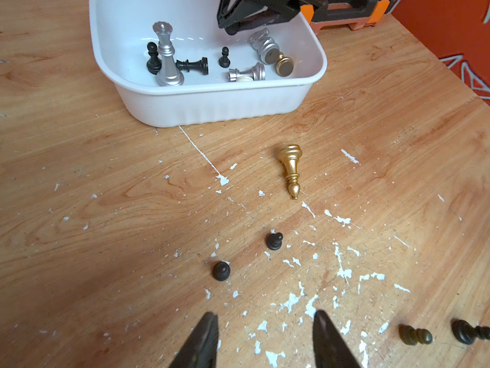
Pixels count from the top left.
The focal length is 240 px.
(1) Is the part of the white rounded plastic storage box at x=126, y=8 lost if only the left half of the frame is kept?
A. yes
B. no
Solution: B
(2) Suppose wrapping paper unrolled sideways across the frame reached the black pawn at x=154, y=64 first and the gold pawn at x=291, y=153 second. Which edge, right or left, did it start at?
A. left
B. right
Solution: A
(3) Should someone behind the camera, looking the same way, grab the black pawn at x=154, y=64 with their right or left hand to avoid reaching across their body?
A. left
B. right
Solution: A
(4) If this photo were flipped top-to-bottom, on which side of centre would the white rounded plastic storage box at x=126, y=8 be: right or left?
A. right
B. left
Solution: B
